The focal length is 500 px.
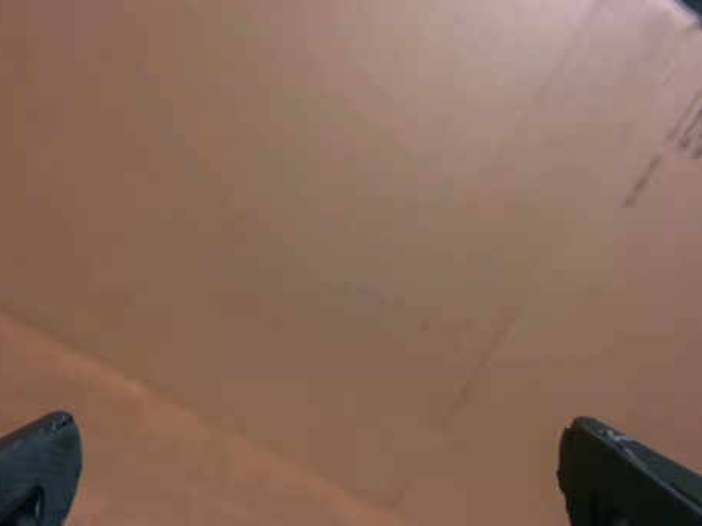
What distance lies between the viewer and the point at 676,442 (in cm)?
75.0

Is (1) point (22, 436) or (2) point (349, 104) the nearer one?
(1) point (22, 436)

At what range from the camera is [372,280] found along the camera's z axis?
0.64 m

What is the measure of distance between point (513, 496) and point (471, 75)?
0.58 meters

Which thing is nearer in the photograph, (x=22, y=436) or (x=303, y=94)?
(x=22, y=436)

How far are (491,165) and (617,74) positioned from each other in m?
0.20

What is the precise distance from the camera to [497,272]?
666mm

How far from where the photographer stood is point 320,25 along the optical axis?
58.5cm

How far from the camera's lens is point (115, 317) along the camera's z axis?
1.950 ft

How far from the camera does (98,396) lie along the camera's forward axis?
52.1 centimetres

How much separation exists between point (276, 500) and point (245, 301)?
9.12 inches

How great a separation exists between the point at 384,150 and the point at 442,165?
0.08 metres

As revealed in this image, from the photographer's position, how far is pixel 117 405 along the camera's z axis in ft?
1.73

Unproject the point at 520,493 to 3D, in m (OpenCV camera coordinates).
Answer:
(0.242, 0.330, 0.721)

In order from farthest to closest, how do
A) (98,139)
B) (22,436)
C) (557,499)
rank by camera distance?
1. (557,499)
2. (98,139)
3. (22,436)

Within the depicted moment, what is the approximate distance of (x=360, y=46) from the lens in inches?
23.45

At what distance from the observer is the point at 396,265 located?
2.108 feet

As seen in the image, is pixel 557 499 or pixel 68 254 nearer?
pixel 68 254

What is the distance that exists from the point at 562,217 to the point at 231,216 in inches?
16.88

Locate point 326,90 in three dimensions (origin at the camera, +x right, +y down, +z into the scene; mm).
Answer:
(-31, -207, 597)

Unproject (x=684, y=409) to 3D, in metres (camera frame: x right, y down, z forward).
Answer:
(0.483, 0.213, 0.743)

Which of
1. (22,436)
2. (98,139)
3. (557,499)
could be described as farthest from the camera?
(557,499)

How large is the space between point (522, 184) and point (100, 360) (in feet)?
1.89
